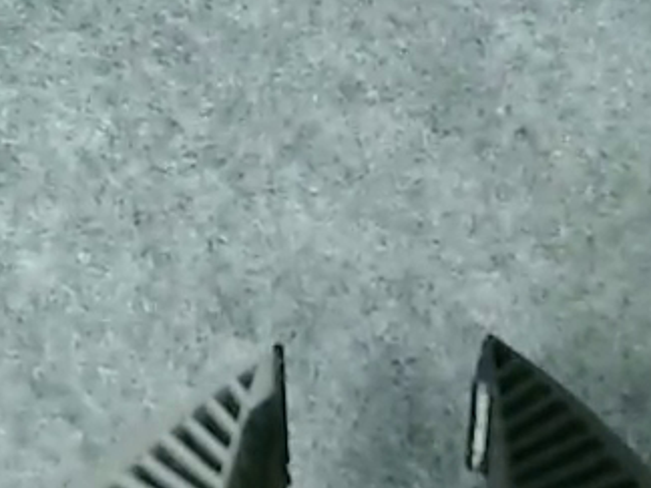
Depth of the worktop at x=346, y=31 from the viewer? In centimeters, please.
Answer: Around 17.2 centimeters.
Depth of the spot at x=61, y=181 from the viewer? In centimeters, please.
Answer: Around 16.8 centimeters.
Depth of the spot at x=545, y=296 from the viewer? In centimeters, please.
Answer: Around 16.3 centimeters.
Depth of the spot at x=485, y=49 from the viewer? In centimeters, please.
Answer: Around 17.2 centimeters.
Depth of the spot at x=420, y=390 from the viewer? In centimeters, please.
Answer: Around 16.0 centimeters.
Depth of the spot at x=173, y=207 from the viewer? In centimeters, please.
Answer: Around 16.7 centimeters.
